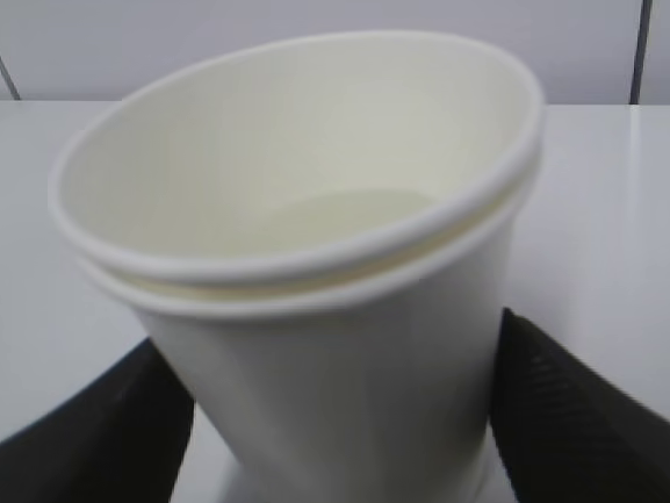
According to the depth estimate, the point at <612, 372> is 146 mm from the camera.
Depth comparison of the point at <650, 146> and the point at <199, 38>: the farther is the point at <199, 38>.
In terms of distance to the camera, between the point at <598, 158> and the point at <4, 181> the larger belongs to the point at <4, 181>.
